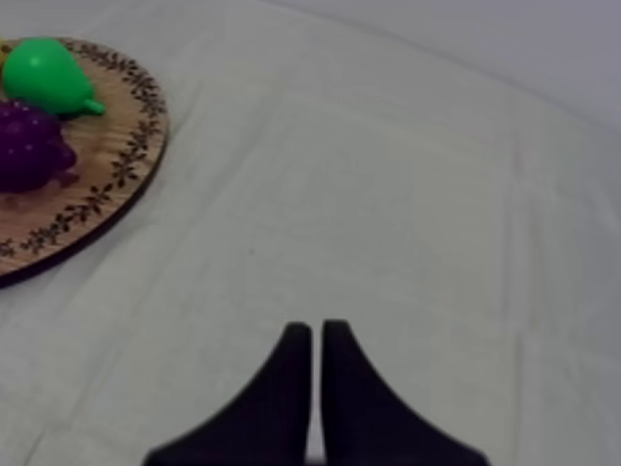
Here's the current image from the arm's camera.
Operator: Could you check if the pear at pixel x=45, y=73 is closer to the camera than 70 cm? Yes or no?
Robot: yes
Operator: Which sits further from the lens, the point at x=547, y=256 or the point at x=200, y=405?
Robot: the point at x=547, y=256
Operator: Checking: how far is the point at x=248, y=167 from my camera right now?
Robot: 41 cm
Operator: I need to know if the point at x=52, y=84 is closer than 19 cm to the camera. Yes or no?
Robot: no
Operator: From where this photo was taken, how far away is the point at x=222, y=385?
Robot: 28 cm
